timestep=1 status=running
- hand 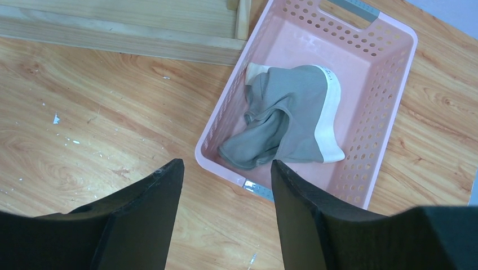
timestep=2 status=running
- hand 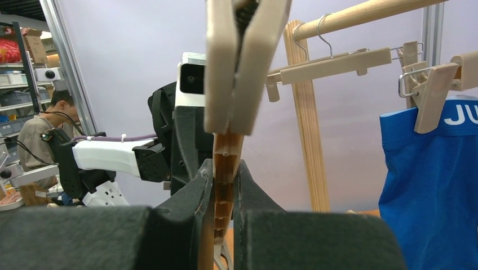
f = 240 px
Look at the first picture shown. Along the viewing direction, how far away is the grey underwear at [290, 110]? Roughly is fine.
Roughly 304 mm
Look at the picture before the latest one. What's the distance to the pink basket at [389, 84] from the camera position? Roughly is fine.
Roughly 339 mm
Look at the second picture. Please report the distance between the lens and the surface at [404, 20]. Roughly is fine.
Roughly 652 mm
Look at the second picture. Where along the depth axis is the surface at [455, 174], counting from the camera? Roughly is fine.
Roughly 207 mm
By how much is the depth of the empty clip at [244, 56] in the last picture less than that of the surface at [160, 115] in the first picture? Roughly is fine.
290 mm
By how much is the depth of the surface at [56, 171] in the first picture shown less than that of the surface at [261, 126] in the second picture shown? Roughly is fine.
430 mm
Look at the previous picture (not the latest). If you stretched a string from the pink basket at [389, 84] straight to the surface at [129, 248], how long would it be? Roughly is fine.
Roughly 378 mm
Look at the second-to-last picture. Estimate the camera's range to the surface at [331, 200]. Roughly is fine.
Roughly 85 mm
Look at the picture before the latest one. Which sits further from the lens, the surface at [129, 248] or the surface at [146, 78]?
The surface at [146, 78]
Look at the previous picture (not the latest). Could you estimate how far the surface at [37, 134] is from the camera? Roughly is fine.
Roughly 322 mm
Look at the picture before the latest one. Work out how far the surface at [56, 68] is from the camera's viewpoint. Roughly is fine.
Roughly 341 mm
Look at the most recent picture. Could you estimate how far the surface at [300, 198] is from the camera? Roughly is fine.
Roughly 809 mm
